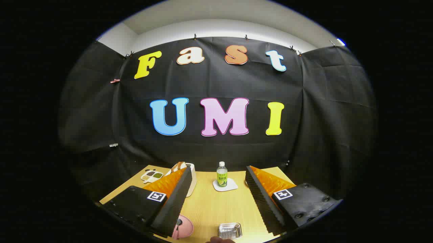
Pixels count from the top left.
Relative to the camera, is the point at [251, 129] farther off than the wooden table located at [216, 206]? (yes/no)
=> yes
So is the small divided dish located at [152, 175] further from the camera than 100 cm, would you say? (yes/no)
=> no
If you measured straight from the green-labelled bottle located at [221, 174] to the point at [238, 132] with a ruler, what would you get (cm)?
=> 38.6 cm
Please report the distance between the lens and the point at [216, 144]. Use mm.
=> 829 mm
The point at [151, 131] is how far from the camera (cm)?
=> 81.2 cm
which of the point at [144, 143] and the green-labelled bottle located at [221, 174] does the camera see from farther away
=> the point at [144, 143]
